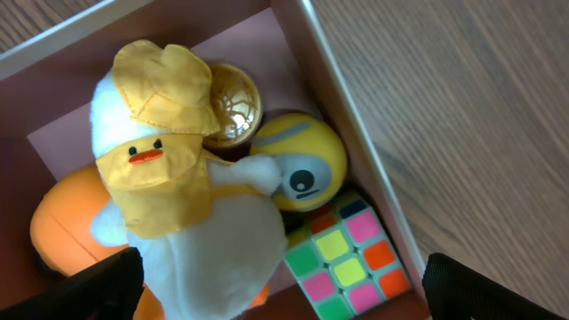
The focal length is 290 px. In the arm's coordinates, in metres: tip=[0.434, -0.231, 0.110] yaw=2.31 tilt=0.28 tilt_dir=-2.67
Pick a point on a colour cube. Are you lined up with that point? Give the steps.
Colour cube: at (342, 260)
Where the gripper would land: (277, 215)
Error right in the picture ≈ 0.038 m
Error up in the picture ≈ -0.034 m
Picture right, in the arm's axes = (cos(yaw), sin(yaw)) = (cos(2.31), sin(2.31)) = (-0.674, 0.739)
Picture up, in the arm's axes = (-sin(yaw), cos(yaw)) = (-0.739, -0.674)
Move = error right × picture right + error up × picture up = 0.038 × (-0.674, 0.739) + (-0.034) × (-0.739, -0.674) = (0.000, 0.051) m
Goal = tip + move = (0.434, -0.231) + (0.000, 0.051) = (0.434, -0.180) m
Distance to move = √(0.000² + 0.051²) = 0.051 m
Lined up (within 0.02 m)? 0.051 ≥ 0.02, so no
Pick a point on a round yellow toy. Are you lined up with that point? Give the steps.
Round yellow toy: at (295, 138)
Where the gripper would land: (277, 215)
Error right in the picture ≈ 0.010 m
Error up in the picture ≈ 0.034 m
Picture right, in the arm's axes = (cos(yaw), sin(yaw)) = (cos(2.31), sin(2.31)) = (-0.674, 0.739)
Picture up, in the arm's axes = (-sin(yaw), cos(yaw)) = (-0.739, -0.674)
Move = error right × picture right + error up × picture up = 0.010 × (-0.674, 0.739) + 0.034 × (-0.739, -0.674) = (-0.032, -0.016) m
Goal = tip + move = (0.434, -0.231) + (-0.032, -0.016) = (0.402, -0.247) m
Distance to move = √((-0.032)² + (-0.016)²) = 0.036 m
Lined up (within 0.02 m)? 0.036 ≥ 0.02, so no
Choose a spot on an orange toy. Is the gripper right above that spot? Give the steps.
Orange toy: at (76, 199)
Where the gripper would land: (277, 215)
Error right in the picture ≈ -0.103 m
Error up in the picture ≈ 0.002 m
Picture right, in the arm's axes = (cos(yaw), sin(yaw)) = (cos(2.31), sin(2.31)) = (-0.674, 0.739)
Picture up, in the arm's axes = (-sin(yaw), cos(yaw)) = (-0.739, -0.674)
Move = error right × picture right + error up × picture up = -0.103 × (-0.674, 0.739) + 0.002 × (-0.739, -0.674) = (0.068, -0.077) m
Goal = tip + move = (0.434, -0.231) + (0.068, -0.077) = (0.502, -0.308) m
Distance to move = √(0.068² + (-0.077)²) = 0.103 m
Lined up (within 0.02 m)? 0.103 ≥ 0.02, so no
